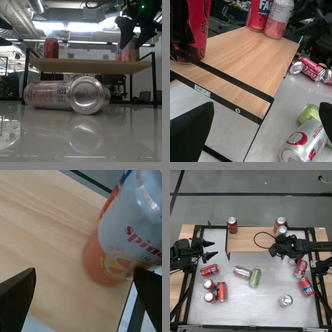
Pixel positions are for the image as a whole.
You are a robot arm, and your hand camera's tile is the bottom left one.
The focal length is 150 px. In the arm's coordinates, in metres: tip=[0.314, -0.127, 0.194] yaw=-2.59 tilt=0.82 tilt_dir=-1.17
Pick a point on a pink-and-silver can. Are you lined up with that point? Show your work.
Pink-and-silver can: pixel (141, 237)
Where the gripper would land if it went straight down: (74, 289)
Gap right in the image ≈ 0.026 m
Gap up in the image ≈ 0.015 m
Image right, in the arm's axes = (cos(yaw), sin(yaw)) = (cos(-2.59), sin(-2.59)) = (-0.852, -0.524)
Image up, in the arm's axes = (-sin(yaw), cos(yaw)) = (0.524, -0.852)
Move = gap right · image right + gap up · image up = 0.026 · (-0.852, -0.524) + 0.015 · (0.524, -0.852) = (-0.014, -0.026) m
Target = tip + move = (0.314, -0.127) + (-0.014, -0.026) = (0.300, -0.153) m
Length of the move = √((-0.014)² + (-0.026)²) = 0.030 m
Lined up (within 0.02 m)? 0.030 ≥ 0.02, so no
